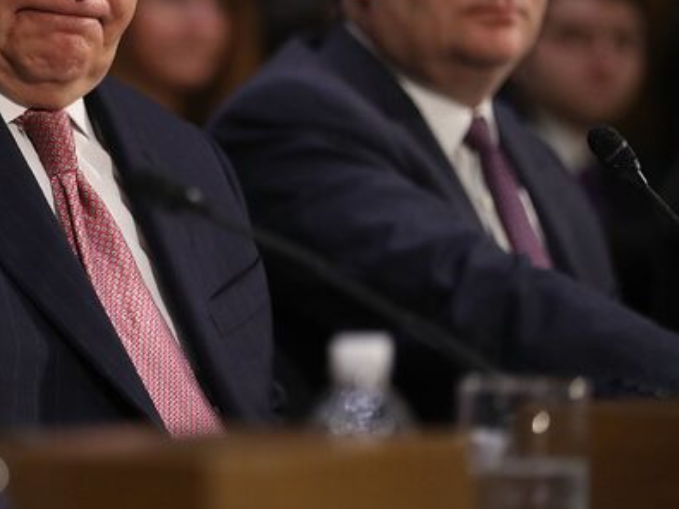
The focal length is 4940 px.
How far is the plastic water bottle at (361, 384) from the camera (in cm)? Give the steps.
Edges: (363, 331), (363, 437)
True size across the view ≈ 9.2 cm
Apparent size = 437 − 331 = 106 px
Distance from the camera = focal length × true size / apparent size = 4940 × 9.2 / 106 = 428.8 cm
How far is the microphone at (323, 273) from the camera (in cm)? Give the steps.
Edges: (132, 170), (496, 367)
True size across the view ≈ 43.2 cm
Apparent size = √((496 − 132)² + (367 − 170)²) = 414 px
Distance from the camera = focal length × true size / apparent size = 4940 × 43.2 / 414 = 515.5 cm
